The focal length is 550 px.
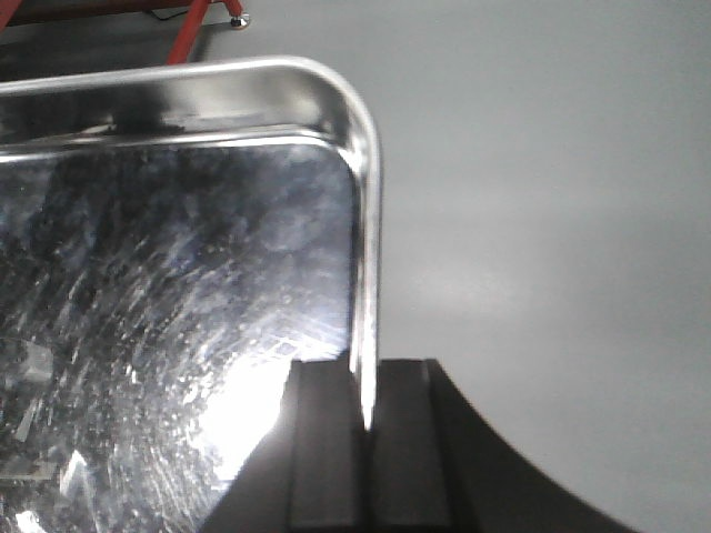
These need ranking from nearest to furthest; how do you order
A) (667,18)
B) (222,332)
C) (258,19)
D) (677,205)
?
1. (222,332)
2. (677,205)
3. (667,18)
4. (258,19)

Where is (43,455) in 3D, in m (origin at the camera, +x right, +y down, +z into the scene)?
(-0.114, 0.076, 0.204)

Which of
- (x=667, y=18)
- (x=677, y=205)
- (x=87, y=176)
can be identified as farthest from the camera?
(x=667, y=18)

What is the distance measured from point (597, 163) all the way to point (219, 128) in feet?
4.571

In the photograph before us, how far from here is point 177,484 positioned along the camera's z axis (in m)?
0.188

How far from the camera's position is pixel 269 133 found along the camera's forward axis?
0.225m

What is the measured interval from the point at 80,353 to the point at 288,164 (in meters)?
0.112

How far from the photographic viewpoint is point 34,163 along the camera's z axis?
240 millimetres

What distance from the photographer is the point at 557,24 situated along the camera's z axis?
1.693 metres

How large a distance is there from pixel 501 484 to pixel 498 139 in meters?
1.549

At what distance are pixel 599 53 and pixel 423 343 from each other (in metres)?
0.996

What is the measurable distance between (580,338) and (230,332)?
46.36 inches

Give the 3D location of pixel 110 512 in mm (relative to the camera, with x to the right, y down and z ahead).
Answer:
(-83, 89, 189)

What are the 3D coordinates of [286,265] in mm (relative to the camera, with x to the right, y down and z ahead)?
(-26, 6, 207)

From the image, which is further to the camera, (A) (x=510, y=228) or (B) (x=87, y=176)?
(A) (x=510, y=228)

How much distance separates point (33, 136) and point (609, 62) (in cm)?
166.1

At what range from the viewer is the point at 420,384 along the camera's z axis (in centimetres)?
11.3

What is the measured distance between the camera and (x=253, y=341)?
0.656 feet

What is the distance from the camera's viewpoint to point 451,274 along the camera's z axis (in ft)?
4.535

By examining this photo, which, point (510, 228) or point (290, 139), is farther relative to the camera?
point (510, 228)

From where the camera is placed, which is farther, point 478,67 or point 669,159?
point 478,67

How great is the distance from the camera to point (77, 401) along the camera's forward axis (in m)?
0.213

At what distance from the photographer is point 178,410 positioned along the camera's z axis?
200mm
